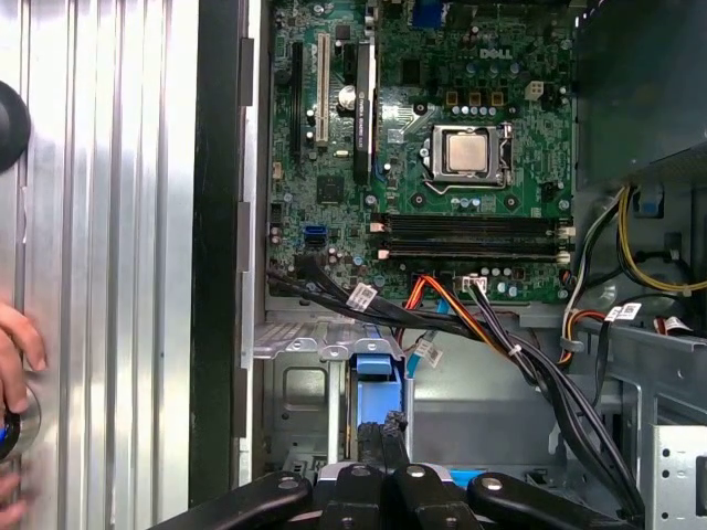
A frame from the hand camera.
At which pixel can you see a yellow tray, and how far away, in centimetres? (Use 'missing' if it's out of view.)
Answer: missing
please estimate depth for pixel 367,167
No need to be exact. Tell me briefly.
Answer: Its depth is about 28 cm.
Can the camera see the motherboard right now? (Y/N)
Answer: Y.
